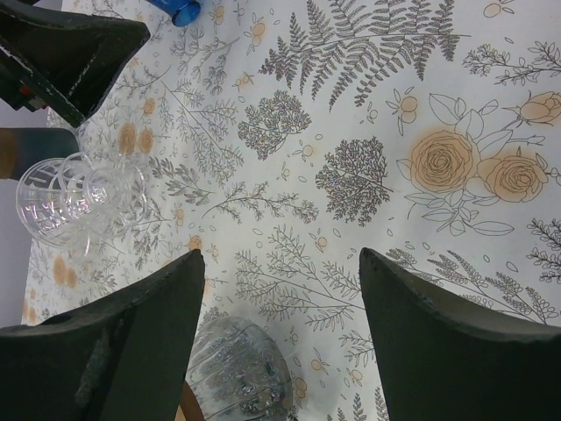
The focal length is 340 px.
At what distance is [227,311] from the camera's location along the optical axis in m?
0.32

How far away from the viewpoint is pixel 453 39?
8.28 inches

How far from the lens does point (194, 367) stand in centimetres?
24.3

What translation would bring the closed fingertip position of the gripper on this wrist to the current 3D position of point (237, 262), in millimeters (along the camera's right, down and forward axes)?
(-40, 25, 165)

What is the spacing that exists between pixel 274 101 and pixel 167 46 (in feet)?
0.56

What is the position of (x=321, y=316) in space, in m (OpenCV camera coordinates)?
(0.029, 0.079, 0.265)

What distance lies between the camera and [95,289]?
1.528 ft

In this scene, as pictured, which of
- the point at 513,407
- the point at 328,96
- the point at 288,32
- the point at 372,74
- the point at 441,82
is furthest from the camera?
the point at 288,32

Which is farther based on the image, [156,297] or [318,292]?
[318,292]

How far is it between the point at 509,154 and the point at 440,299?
14.9 cm

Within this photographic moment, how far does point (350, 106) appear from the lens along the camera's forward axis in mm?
251

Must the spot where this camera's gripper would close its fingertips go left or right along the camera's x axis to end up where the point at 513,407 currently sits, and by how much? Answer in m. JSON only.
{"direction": "right", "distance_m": 0.039}

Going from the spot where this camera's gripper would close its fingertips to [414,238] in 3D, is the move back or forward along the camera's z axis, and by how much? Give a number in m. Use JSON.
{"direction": "forward", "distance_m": 0.076}

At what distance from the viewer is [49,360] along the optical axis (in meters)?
0.05

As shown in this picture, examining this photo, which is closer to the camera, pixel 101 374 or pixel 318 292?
pixel 101 374

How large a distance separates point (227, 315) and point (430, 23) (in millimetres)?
284

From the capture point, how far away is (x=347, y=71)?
0.824ft

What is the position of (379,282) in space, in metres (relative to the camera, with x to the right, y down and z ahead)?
(0.033, 0.024, 0.119)

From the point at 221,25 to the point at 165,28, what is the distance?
9.0 centimetres

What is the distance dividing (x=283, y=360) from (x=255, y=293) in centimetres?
6.0

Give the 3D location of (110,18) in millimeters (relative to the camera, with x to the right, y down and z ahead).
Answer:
(-110, -125, 217)

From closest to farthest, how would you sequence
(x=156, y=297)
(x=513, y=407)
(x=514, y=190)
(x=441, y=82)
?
1. (x=513, y=407)
2. (x=156, y=297)
3. (x=514, y=190)
4. (x=441, y=82)

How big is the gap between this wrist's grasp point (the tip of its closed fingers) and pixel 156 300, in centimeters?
6.4

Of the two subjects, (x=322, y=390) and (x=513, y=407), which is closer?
(x=513, y=407)

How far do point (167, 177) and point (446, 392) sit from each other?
351 millimetres

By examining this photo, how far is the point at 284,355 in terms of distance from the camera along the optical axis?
28.6 cm

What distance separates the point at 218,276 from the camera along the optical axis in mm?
329
